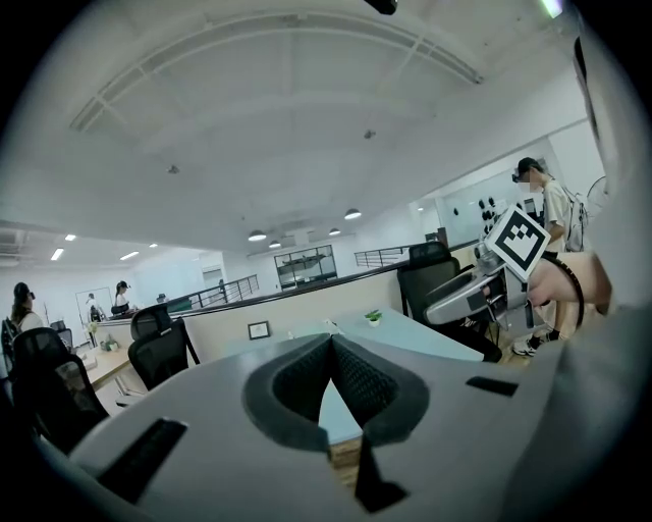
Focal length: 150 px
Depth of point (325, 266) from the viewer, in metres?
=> about 7.681 metres
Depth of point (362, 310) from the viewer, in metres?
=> about 1.146 metres
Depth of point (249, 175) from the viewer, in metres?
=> about 3.119 metres
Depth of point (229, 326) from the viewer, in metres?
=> about 0.970 metres
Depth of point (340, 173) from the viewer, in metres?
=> about 3.838 metres
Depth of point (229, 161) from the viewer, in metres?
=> about 2.492 metres
